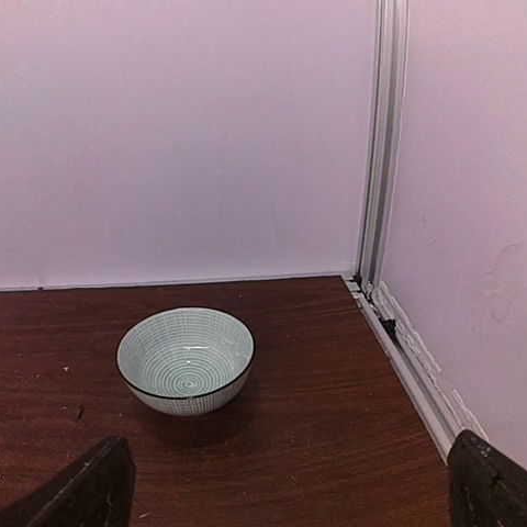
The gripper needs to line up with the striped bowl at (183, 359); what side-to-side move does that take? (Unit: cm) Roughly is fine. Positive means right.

-9

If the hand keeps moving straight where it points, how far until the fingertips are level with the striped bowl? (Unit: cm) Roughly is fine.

19

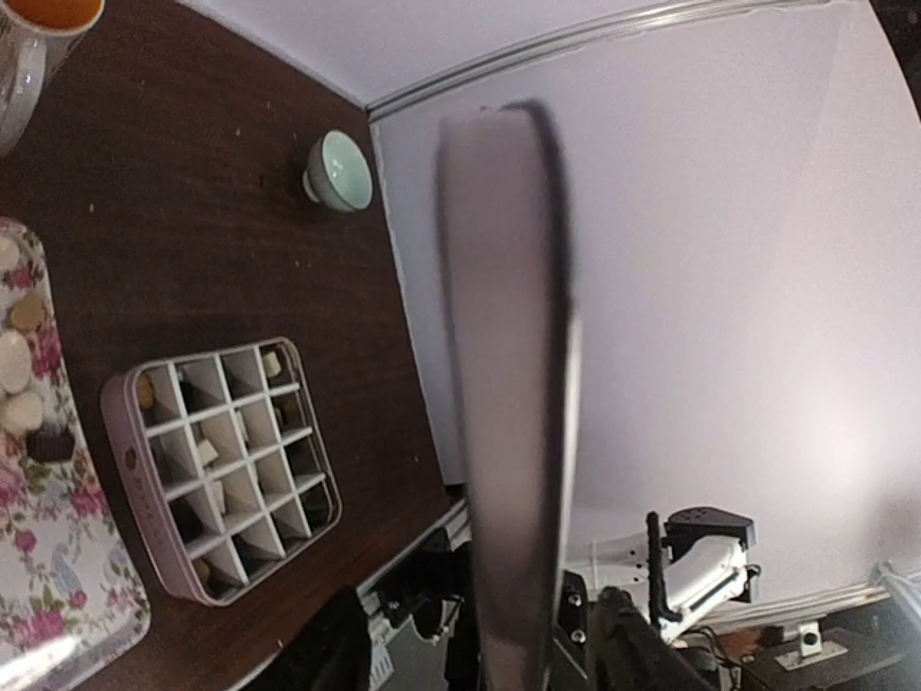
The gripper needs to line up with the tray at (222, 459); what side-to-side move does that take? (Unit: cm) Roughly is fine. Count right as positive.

-21

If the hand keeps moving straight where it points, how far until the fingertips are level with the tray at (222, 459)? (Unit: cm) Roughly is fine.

22

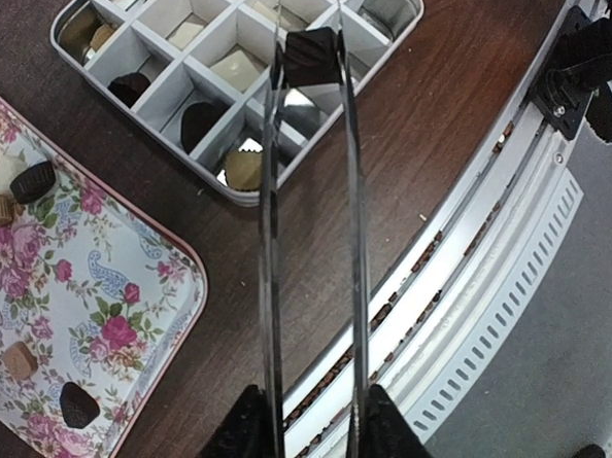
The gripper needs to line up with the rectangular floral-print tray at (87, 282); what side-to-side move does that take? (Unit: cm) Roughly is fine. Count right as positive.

-15

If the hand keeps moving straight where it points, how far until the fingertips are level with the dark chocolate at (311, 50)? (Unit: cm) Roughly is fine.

6

